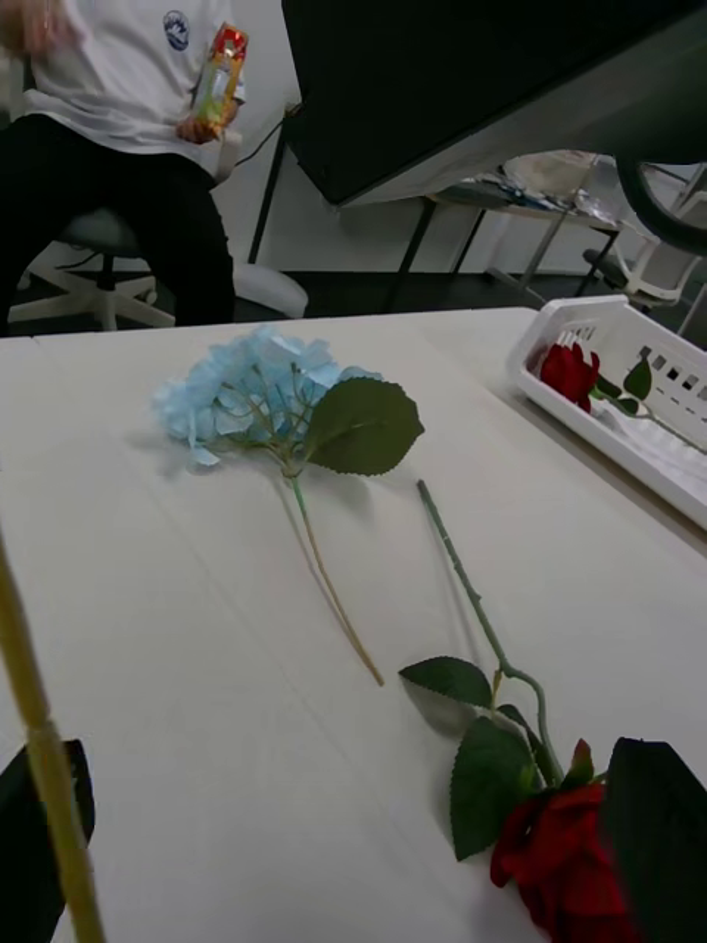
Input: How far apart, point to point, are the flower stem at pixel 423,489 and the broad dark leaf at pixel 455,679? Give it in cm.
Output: About 19.8 centimeters.
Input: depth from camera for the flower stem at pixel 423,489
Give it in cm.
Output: About 51.0 centimeters.
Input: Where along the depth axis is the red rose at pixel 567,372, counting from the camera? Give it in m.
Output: About 0.689 meters.
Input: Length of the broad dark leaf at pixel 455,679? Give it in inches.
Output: About 1.9 inches.
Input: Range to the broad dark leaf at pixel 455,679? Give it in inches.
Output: About 13.5 inches.
